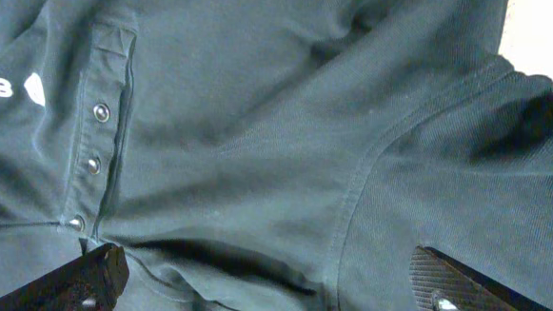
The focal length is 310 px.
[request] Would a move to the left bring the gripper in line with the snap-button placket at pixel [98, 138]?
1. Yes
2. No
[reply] 1
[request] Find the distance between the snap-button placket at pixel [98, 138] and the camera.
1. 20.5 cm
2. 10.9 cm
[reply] 1
